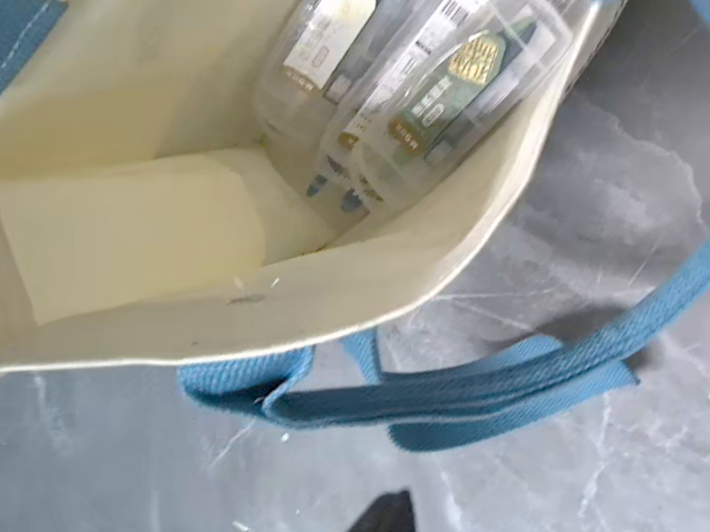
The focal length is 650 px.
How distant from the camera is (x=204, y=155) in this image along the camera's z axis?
0.376 meters

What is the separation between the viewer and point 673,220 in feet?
0.964

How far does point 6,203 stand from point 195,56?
8.5 centimetres

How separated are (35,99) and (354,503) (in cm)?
24.5

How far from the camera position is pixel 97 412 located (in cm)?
58.0

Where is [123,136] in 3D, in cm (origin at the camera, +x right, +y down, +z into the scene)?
(-9.2, -5.5, 32.8)

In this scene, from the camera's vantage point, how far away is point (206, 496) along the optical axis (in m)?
0.486

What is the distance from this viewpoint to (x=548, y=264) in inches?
13.38

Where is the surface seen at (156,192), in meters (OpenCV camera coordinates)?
(-0.082, -0.034, 0.342)

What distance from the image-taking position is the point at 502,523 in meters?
0.336

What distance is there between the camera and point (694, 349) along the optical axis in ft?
0.914

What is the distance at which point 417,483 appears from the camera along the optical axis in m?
0.376

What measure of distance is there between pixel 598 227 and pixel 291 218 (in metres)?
0.167

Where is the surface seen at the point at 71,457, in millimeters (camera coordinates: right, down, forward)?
(-183, 120, 589)

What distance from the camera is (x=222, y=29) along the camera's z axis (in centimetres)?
31.7

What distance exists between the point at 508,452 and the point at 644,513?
76 millimetres

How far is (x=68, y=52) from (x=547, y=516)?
267 millimetres
